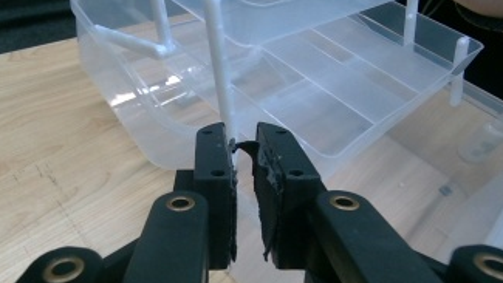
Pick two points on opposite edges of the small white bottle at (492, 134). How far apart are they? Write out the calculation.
True span ≈ 2.7 cm
Opposite edges: (483, 123), (500, 143)
Span in the image = sqrt((500 - 483)^2 + (143 - 123)^2) = 26 px
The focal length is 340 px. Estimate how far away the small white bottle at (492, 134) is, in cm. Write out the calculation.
Depth = focal length * true span / span in the image = 340 * 2.7 / 26 = 35.3 cm
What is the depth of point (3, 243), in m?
0.270
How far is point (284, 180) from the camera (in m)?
0.083
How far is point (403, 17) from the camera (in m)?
0.360
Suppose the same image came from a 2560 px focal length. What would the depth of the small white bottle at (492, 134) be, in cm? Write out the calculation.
Depth = focal length * true span / span in the image = 2560 * 2.7 / 26 = 265.8 cm
